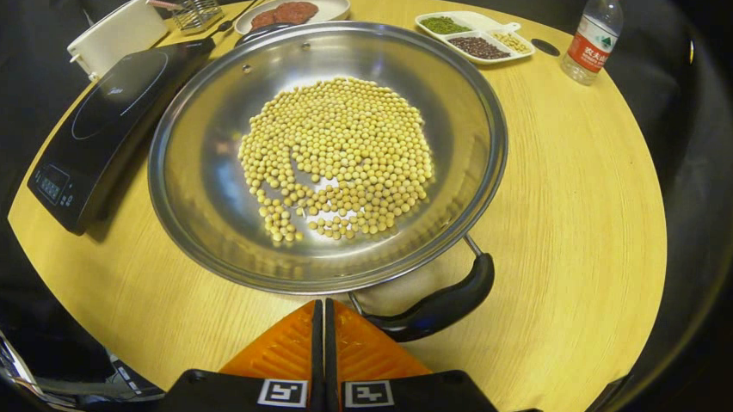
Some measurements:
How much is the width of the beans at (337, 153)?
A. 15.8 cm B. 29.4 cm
A
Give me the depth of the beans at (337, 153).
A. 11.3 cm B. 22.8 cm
B
